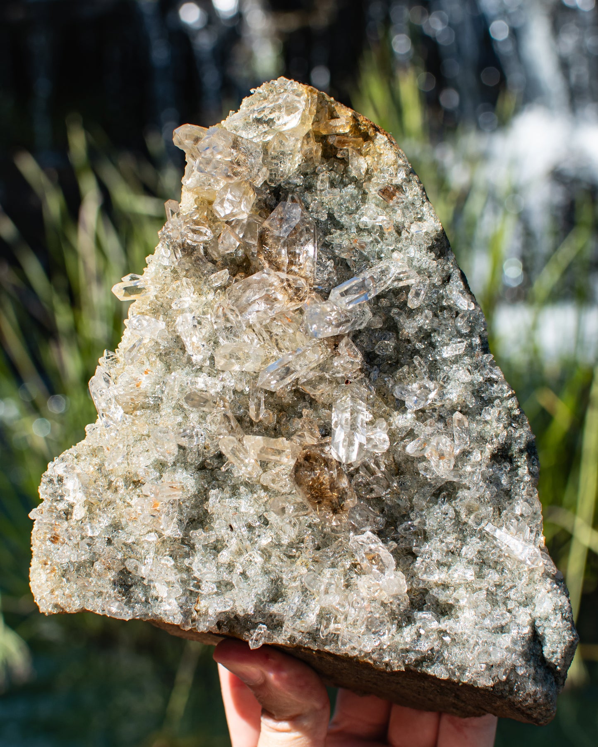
- Longest visible extent of the clear quartz crystal point at (x=371, y=283)?
- 25 millimetres
- Quick check: the mineral specimen wider than 100 millimetres? Write 1 for yes and 0 for no.
- 1
- Teleop here, how wide is the clear quartz crystal point at (x=371, y=283) so I can set the jaws?
- 8 millimetres
